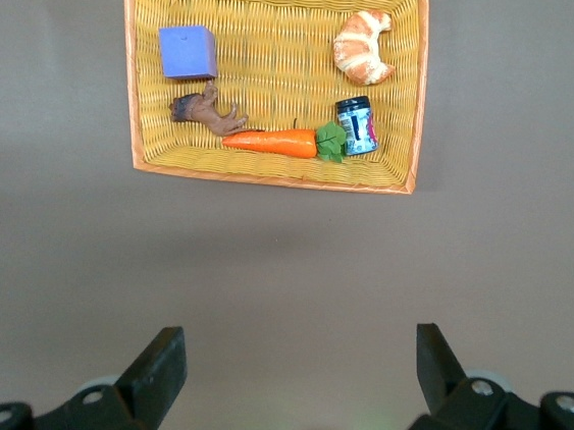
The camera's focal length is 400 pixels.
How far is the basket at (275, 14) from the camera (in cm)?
52.6
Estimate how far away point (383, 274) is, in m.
0.628
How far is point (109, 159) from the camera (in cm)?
60.6
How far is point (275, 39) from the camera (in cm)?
57.3
